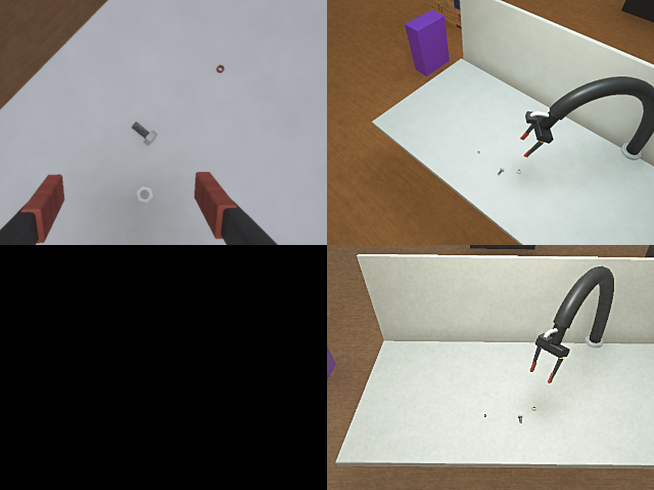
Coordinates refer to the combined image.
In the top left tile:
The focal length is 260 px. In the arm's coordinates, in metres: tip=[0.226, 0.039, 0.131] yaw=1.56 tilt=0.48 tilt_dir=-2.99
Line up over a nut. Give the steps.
Nut: at (139, 194)
Where the gripper would land: (142, 189)
Gap right in the image ≈ -0.003 m
Gap up in the image ≈ -0.006 m
Image right, in the arm's axes = (cos(yaw), sin(yaw)) = (cos(1.56), sin(1.56)) = (0.011, 1.000)
Image up, in the arm's axes = (-sin(yaw), cos(yaw)) = (-1.000, 0.011)
Move = gap right × image right + gap up × image up = -0.003 × (0.011, 1.000) + (-0.006) × (-1.000, 0.011) = (0.006, -0.003) m
New position = tip + move = (0.226, 0.039) + (0.006, -0.003) = (0.232, 0.036) m
Length of the move = √(0.006² + (-0.003)²) = 0.007 m
Lined up before the move (within 0.02 m)? 0.007 < 0.02, so yes
